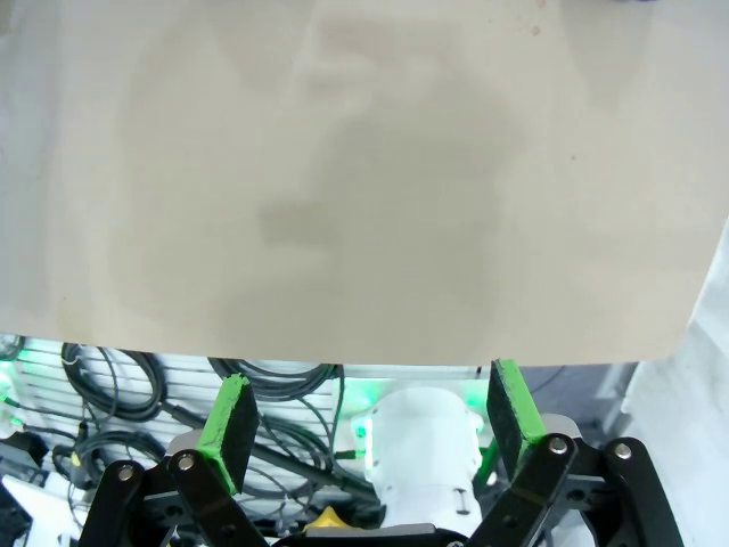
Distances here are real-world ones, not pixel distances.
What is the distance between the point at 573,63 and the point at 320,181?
0.610 feet

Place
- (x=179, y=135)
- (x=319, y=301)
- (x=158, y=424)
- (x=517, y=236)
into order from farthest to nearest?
(x=158, y=424) > (x=319, y=301) > (x=517, y=236) > (x=179, y=135)

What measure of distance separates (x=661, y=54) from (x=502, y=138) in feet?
0.479

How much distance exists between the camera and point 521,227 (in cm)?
27.8

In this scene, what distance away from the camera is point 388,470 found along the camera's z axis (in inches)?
18.03

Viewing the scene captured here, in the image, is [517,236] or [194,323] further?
[194,323]

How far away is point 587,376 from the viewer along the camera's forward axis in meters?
1.599

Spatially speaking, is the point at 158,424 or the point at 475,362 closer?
the point at 475,362

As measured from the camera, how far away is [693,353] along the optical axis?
1.136 metres

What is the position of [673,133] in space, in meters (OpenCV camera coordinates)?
(0.232, -0.113, 0.236)

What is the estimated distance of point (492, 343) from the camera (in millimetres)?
327

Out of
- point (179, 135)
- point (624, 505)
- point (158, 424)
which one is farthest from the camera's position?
point (158, 424)

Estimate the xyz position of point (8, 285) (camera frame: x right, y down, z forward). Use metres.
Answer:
(-0.353, 0.001, 0.300)

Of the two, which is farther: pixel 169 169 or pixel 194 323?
pixel 194 323

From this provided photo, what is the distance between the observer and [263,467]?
2.078ft

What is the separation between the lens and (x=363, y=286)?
0.988 feet

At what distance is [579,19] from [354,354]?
0.300 meters

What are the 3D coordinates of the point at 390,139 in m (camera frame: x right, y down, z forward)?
(0.015, -0.090, 0.249)

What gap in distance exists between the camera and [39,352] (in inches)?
20.87

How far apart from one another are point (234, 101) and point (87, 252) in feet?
0.579

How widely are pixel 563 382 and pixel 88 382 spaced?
1.680 meters

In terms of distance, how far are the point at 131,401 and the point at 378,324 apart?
0.477m

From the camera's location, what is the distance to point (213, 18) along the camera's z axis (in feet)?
0.678
